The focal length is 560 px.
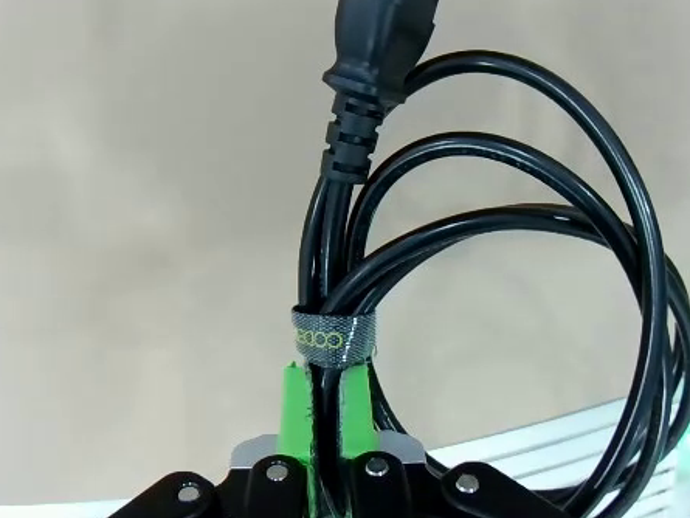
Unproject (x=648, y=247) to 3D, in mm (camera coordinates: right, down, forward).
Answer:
(75, -3, 125)

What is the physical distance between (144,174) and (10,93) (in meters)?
0.089

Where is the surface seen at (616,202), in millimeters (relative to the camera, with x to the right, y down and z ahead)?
(146, -30, 277)

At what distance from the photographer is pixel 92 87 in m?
0.252

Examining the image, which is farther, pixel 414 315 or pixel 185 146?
pixel 414 315

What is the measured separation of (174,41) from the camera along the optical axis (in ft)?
0.813

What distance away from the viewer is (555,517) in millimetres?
91

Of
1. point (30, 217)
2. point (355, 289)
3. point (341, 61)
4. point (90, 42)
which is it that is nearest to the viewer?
point (341, 61)

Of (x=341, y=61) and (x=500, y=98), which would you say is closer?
(x=341, y=61)

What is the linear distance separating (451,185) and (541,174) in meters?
0.137

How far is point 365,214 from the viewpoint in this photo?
0.473 ft

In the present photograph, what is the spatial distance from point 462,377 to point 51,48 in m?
0.280

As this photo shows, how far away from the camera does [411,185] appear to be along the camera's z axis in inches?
10.68

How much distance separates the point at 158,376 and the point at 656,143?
30.2 cm

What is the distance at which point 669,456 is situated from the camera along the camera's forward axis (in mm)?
499

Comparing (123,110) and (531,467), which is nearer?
(123,110)

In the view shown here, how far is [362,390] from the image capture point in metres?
0.137

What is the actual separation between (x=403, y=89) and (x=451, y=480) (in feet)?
0.286

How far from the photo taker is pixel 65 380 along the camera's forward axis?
0.295 metres

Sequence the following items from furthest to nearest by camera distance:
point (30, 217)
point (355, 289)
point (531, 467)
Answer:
1. point (531, 467)
2. point (30, 217)
3. point (355, 289)

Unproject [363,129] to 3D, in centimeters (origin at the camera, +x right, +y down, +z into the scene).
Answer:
(0.4, -3.0, 12.7)

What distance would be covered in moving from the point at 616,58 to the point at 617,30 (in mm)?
15

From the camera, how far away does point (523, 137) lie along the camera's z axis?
26.6 cm
